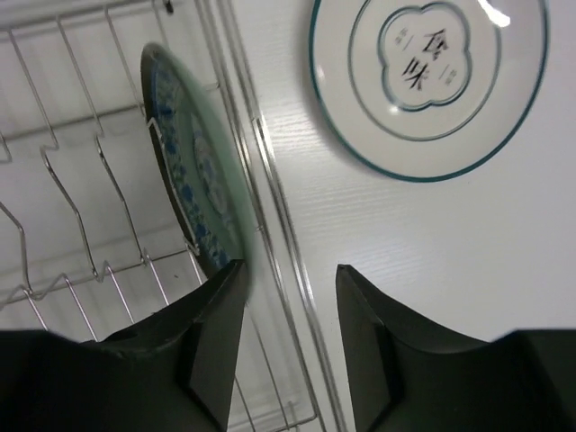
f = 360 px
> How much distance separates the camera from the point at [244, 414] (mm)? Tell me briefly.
I'd estimate 340 mm.
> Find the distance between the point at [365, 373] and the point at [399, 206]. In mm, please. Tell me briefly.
Best guess: 249 mm.
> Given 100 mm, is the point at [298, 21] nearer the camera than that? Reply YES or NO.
NO
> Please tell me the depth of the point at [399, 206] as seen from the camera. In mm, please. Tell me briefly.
It's about 319 mm away.
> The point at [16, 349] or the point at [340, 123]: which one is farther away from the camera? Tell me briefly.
The point at [340, 123] lies farther out.
